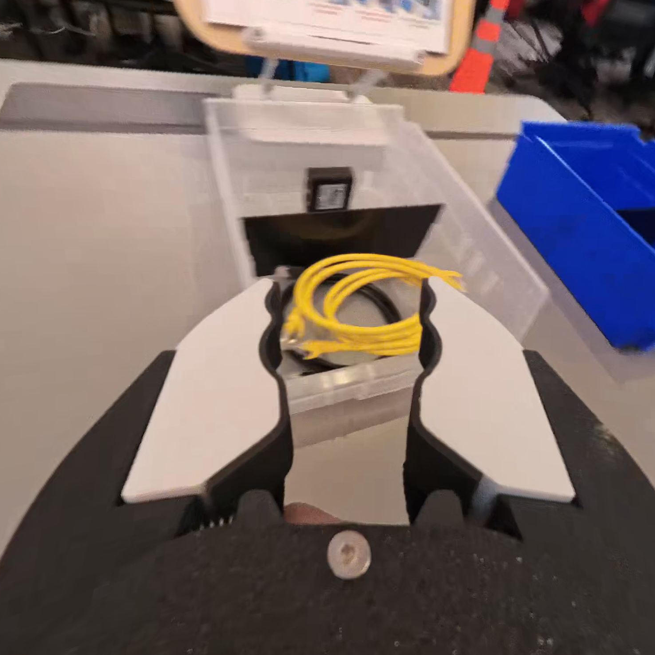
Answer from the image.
**what is distance of the grey table seen at (68,250) to the camera
In centimeters, please. Answer in JSON.**
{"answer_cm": 34.6}

**hey which is further back, the small black box seen at (329,188) or the spot at (317,238)
Answer in JSON.**
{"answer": "small black box seen at (329,188)"}

**How far away does the orange cone seen at (486,39) sit from the point where this was shot? In centimeters, please. Answer in JSON.**
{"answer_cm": 157.5}

**Depth-wise, which is further back, the spot at (185,42) or the dark divider seen at (339,236)? Answer in JSON.**
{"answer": "spot at (185,42)"}

